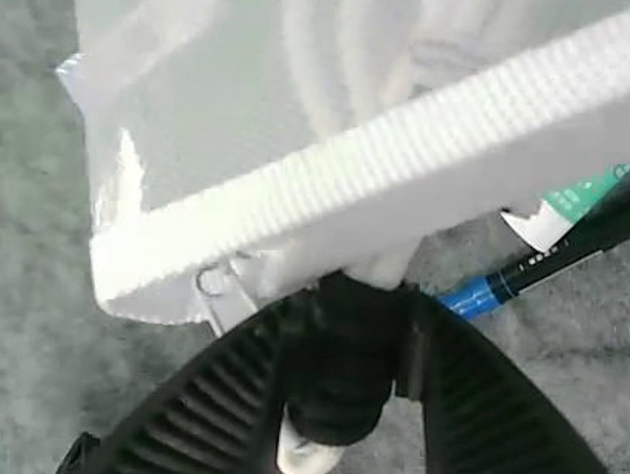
> Depth of the spot at pixel (597,348) from the viewer (inches)? Round it.
8
> Can you tell me whether the spot at pixel (3,19) or the spot at pixel (600,292) is closer to the camera?
spot at pixel (600,292)
> Work out how far the spot at pixel (593,418) is from the camera's viewpoint. Use inches. Round it.
9
> What's the z-distance of the spot at pixel (65,51) from the camera (inches)? Round it.
10
> How far off is the spot at pixel (3,19) from the spot at pixel (71,233) (inches)? Round it.
3
